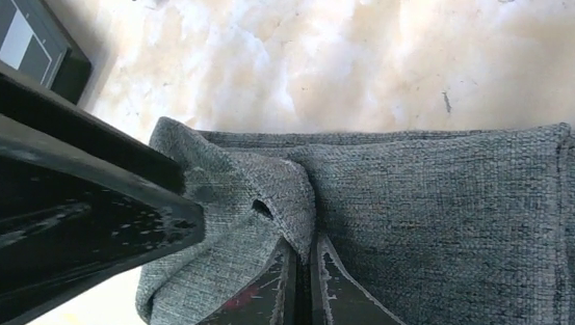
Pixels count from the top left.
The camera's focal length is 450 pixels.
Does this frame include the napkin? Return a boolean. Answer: true
